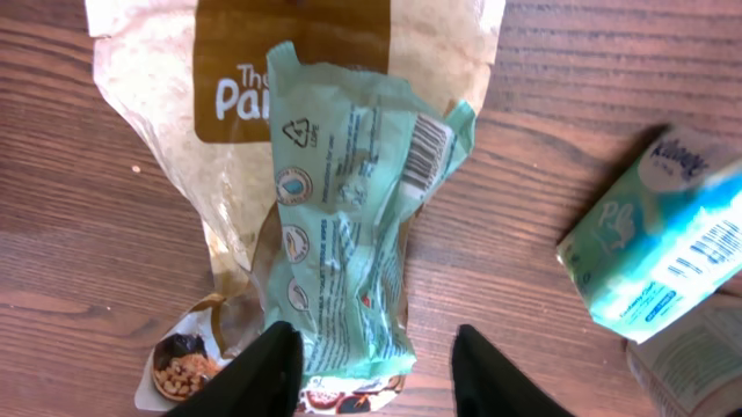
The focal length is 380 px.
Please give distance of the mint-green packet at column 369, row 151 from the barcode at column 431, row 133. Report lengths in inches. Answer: 0.9 in
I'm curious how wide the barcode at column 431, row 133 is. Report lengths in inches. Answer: 0.5 in
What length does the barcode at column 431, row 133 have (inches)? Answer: 1.0 in
